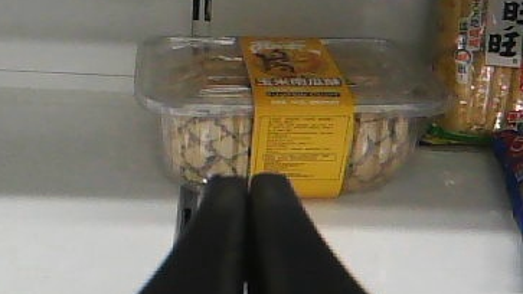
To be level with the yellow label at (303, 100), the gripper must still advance 14 inches.
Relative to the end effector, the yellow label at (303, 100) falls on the right.
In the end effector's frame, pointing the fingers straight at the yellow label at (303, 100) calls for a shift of 2 inches right and 6 inches down.
